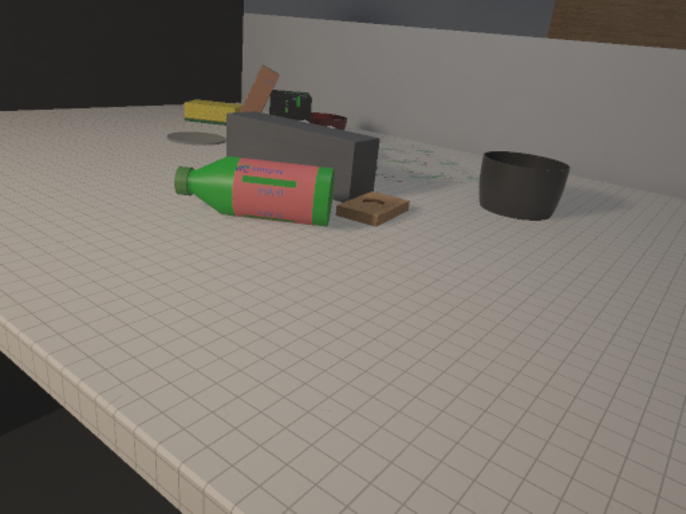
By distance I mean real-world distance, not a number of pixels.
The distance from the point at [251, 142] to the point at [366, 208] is 21.5cm.
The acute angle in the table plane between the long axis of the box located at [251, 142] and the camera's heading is 56°.
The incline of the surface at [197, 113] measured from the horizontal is 90°.
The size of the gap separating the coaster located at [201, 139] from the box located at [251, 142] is 13.1cm.
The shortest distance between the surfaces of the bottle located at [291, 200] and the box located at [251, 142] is 5.7cm.
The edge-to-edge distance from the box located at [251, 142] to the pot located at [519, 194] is 13.6cm.
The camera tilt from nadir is 68°.
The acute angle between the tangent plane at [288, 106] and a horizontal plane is 90°.
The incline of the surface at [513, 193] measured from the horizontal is 84°.
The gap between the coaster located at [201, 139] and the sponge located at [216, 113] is 11.8cm.
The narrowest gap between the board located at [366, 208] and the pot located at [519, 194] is 10.6cm.
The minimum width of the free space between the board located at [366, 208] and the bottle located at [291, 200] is 1.2cm.
